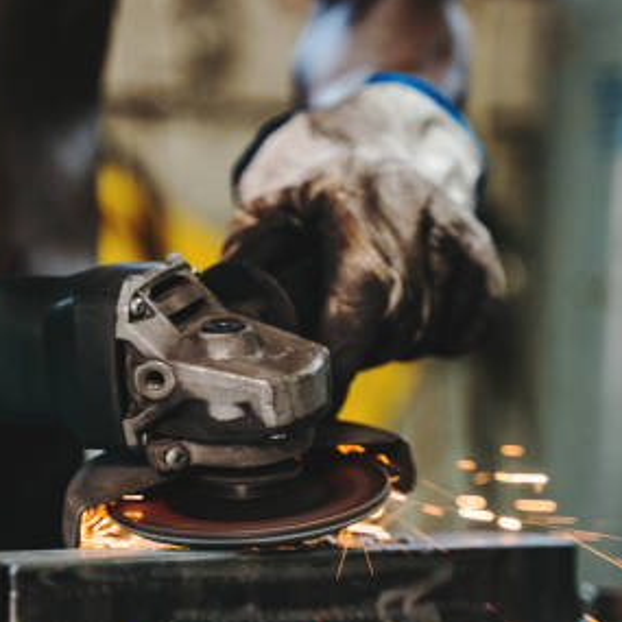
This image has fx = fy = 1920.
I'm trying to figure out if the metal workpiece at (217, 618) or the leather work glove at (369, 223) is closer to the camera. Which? metal workpiece
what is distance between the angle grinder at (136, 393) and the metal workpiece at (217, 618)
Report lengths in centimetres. 9.6
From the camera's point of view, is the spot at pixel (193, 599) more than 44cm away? yes
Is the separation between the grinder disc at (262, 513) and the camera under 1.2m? yes
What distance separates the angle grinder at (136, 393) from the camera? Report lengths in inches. 29.5
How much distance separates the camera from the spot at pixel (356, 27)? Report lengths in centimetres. 120.7
